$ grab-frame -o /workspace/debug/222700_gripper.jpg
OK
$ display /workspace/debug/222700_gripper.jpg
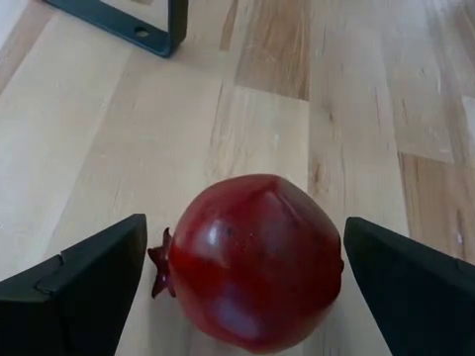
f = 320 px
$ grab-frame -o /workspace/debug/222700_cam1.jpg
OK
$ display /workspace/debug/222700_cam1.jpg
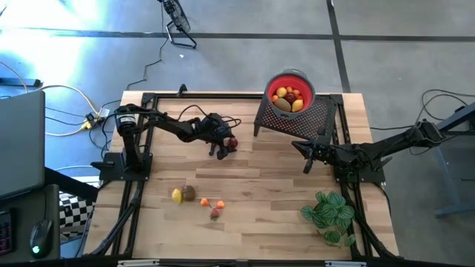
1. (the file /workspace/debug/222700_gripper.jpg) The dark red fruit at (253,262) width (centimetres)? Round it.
4
